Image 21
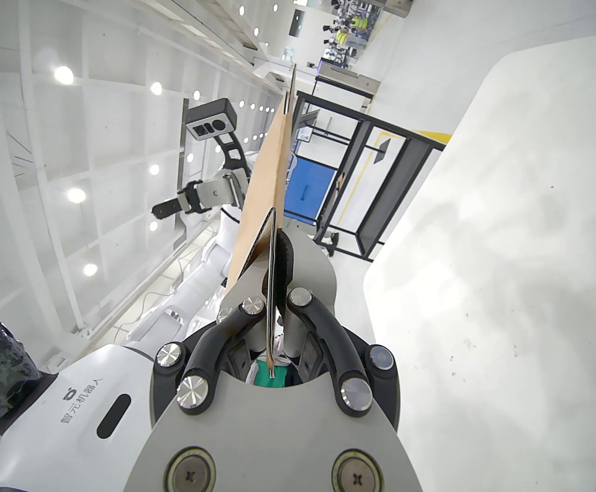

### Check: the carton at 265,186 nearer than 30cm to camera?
yes

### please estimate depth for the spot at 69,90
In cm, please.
254.2cm

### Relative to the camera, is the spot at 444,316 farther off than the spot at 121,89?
no

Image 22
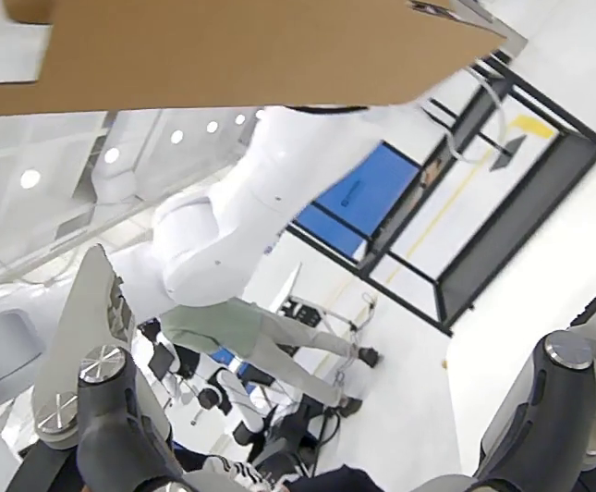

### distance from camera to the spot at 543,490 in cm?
5.9cm

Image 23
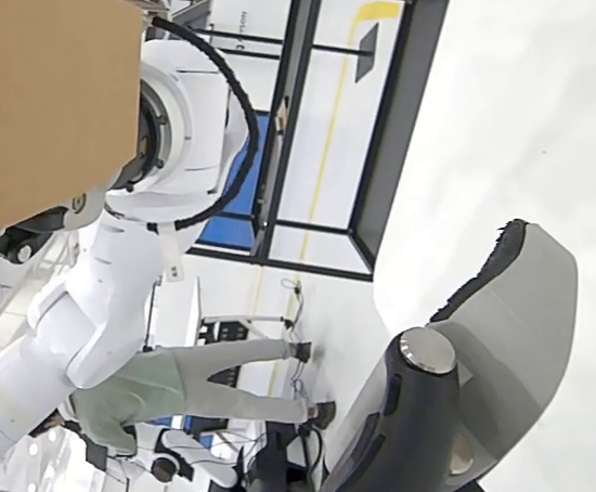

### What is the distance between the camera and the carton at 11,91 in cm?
12.4cm

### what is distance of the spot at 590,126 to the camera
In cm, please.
36.4cm

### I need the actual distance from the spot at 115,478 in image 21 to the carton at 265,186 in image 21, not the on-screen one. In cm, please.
46.1cm

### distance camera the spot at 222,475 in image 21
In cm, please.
4.6cm

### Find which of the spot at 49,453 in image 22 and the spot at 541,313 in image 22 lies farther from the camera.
the spot at 541,313 in image 22

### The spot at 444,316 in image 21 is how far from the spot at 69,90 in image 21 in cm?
409.1cm

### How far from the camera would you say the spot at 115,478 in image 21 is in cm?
29.7cm

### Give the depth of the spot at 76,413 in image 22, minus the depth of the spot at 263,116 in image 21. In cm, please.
-597.2cm

